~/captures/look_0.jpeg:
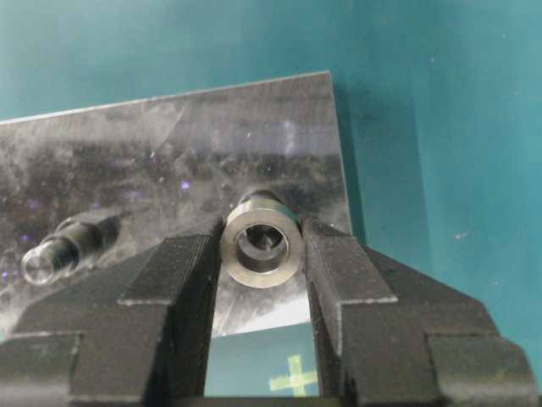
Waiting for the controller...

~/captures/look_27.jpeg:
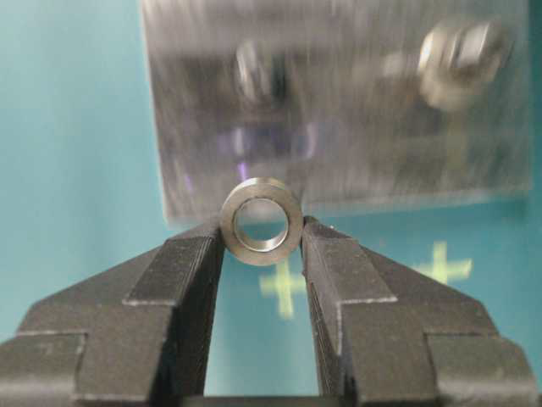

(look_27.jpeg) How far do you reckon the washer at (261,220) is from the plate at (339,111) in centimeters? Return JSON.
{"answer_cm": 5.5}
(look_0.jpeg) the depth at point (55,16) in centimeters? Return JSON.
{"answer_cm": 22.6}
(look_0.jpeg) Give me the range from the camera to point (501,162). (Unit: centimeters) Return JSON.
{"answer_cm": 24.3}
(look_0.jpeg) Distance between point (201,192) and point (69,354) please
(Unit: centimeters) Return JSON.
{"answer_cm": 14.0}
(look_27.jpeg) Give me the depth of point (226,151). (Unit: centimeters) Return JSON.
{"answer_cm": 22.4}
